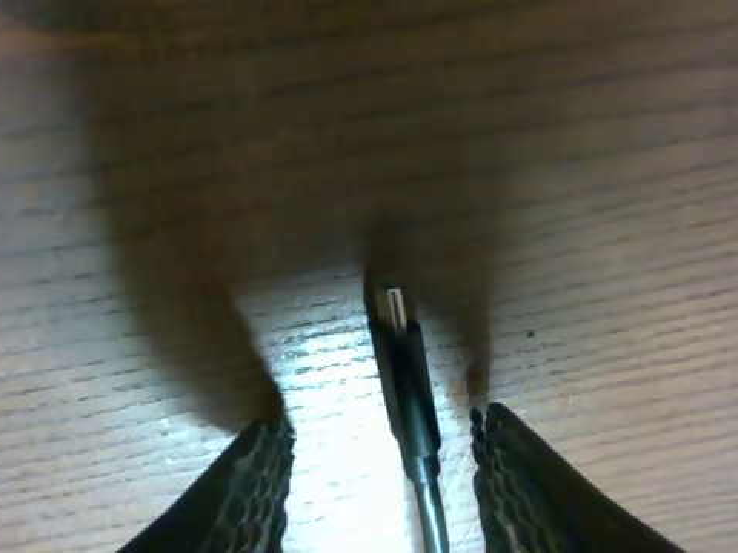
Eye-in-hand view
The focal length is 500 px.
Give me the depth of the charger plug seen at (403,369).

0.086 meters.

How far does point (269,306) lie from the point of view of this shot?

0.086 meters.

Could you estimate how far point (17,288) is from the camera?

0.078 meters.

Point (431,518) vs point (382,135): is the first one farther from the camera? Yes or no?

Yes.

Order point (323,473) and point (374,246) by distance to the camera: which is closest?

Point (374,246).

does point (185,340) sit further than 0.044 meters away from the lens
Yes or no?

Yes.

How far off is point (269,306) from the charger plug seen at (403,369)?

0.025 meters.

